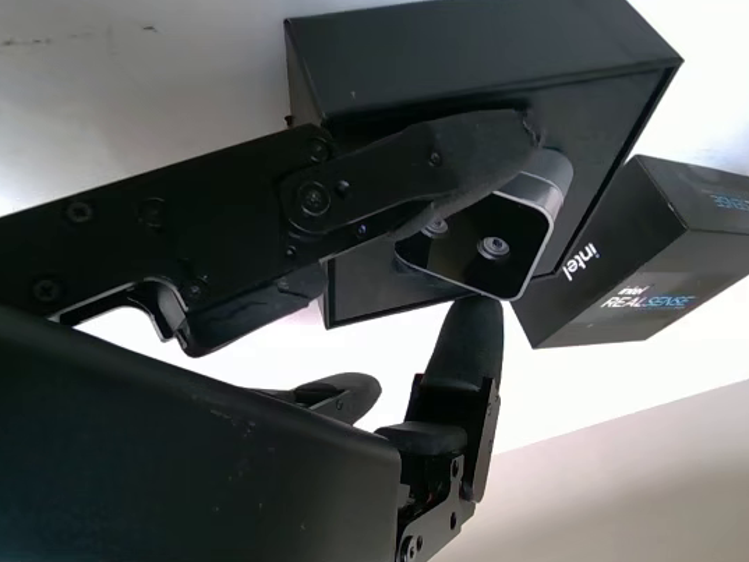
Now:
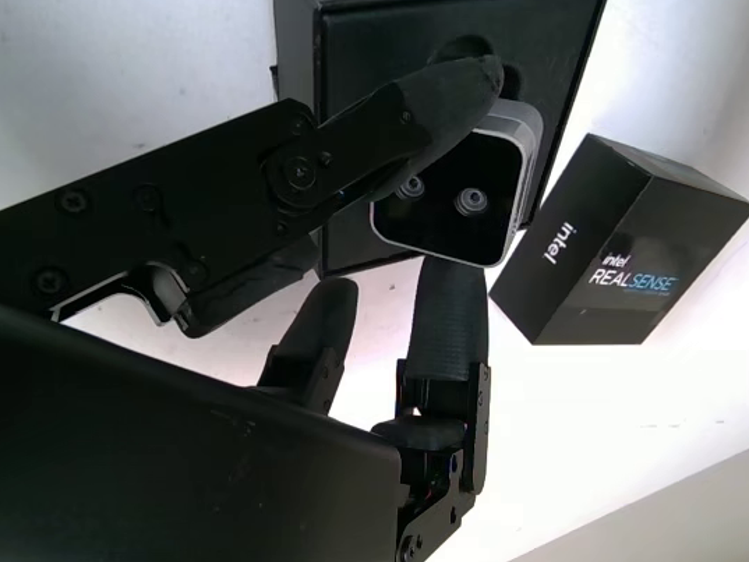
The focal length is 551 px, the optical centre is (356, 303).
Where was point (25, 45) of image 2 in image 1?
[17, 106]
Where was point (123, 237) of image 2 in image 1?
on the gripper
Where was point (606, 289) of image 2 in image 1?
[618, 309]
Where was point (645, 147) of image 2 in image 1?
[698, 161]
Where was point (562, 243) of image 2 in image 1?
[582, 263]
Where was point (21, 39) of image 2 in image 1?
[12, 101]
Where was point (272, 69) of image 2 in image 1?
[287, 118]
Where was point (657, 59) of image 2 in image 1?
[735, 83]
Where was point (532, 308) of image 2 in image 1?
[539, 315]
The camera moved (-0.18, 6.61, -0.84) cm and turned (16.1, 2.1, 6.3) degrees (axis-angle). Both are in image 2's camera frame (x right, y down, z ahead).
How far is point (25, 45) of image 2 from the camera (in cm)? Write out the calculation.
Same point in image 1: (17, 106)
Lens distortion: small
Without the rotation = (17, 106) rotated by (-16.1, -2.1, -6.3) degrees = (-5, 303)
Disparity in y = 303 − 45 = 258 px
Pixels from centre = 303 − 303 = 0 px
Depth = (focal length × move down − pixels from centre × move ahead) / disparity = (551 × 6.61 − 0 × (-0.84)) / 258 = (3642.11 − 0) / 258 = 3642.11 / 258 = 14.1 cm
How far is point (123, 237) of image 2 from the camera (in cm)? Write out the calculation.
Same point in image 1: it moves with the camera, so can't triangulate
Estimated depth ≈ 7.4 cm
